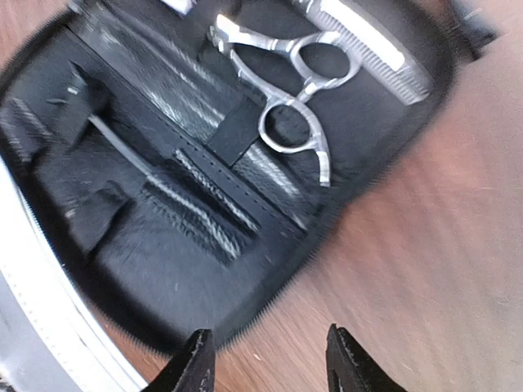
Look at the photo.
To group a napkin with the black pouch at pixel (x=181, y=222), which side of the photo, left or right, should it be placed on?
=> Left.
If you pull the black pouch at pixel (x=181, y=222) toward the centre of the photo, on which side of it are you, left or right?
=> Right.
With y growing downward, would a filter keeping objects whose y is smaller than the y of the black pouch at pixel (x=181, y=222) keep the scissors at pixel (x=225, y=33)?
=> Yes.
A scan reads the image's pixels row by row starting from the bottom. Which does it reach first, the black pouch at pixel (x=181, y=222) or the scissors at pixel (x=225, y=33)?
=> The black pouch.
